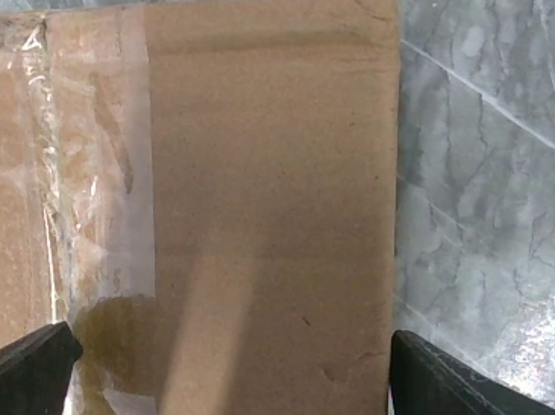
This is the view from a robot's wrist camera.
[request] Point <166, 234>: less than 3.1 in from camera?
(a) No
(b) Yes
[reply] a
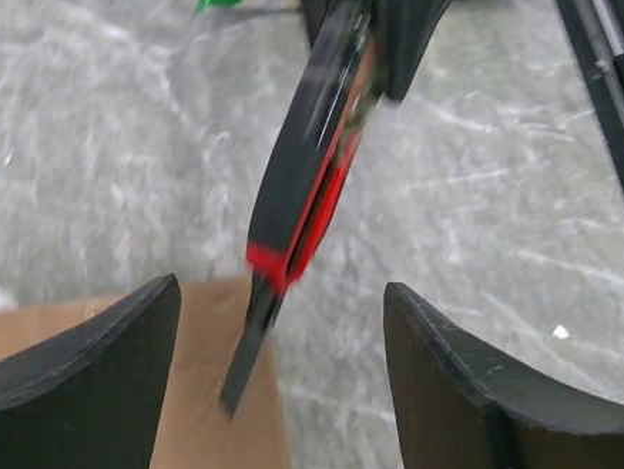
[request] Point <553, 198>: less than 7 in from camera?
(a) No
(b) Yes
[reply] a
